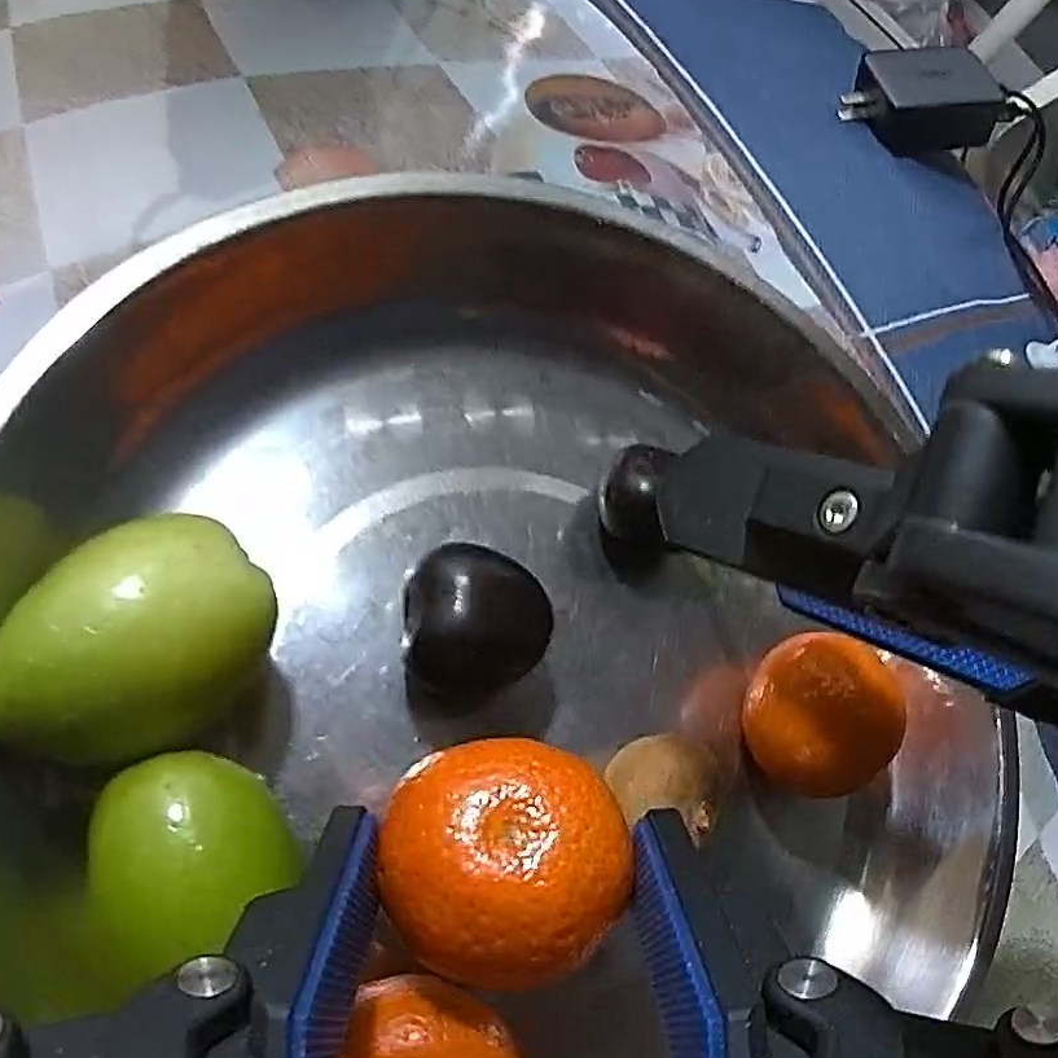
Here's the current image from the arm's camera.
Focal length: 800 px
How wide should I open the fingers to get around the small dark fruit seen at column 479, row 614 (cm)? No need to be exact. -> 3
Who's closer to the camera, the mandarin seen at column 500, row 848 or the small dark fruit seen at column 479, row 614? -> mandarin
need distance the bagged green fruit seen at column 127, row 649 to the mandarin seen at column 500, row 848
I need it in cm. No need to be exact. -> 6
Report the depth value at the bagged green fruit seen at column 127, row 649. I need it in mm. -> 111
